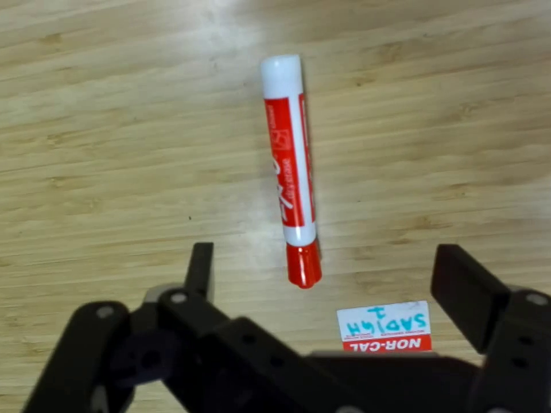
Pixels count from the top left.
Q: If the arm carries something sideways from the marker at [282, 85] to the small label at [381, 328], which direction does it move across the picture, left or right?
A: right
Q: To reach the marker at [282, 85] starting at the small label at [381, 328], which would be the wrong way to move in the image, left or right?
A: right
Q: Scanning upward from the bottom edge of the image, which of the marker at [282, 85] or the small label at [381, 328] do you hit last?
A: the marker
